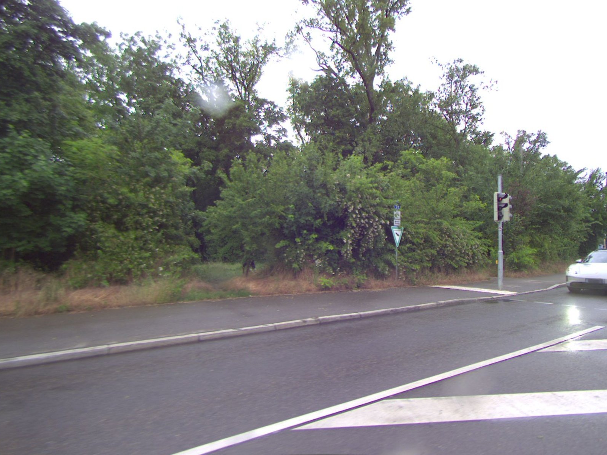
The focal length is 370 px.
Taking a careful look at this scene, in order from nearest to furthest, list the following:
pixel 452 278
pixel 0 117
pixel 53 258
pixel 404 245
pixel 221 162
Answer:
1. pixel 0 117
2. pixel 53 258
3. pixel 404 245
4. pixel 452 278
5. pixel 221 162

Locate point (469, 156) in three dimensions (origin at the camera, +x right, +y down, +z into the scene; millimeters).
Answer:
(12117, -5006, 26624)

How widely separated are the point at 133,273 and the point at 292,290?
4.49 m

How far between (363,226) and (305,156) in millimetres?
2982

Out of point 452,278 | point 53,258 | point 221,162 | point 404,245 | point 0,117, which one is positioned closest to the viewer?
point 0,117

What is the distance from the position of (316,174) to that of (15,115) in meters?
7.88

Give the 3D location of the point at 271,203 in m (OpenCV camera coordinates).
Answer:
(-0.96, -0.71, 11.44)

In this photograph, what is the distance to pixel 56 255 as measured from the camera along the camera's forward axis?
36.8ft

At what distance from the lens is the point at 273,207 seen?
11.7m

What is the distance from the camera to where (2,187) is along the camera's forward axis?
879 cm

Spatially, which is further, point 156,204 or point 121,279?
point 156,204

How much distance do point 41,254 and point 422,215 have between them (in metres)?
13.7

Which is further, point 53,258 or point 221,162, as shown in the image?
point 221,162

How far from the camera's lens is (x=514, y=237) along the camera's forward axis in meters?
18.7

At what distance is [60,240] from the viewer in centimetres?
1019

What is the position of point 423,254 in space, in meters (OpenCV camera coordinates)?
(4.69, 1.01, 14.31)

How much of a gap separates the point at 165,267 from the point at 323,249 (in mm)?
5001

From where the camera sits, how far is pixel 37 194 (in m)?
9.47

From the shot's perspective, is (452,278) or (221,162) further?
(221,162)

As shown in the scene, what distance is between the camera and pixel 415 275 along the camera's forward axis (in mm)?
14260

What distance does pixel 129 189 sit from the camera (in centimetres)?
1141

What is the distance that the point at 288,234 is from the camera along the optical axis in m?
12.7

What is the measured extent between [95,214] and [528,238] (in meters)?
20.9
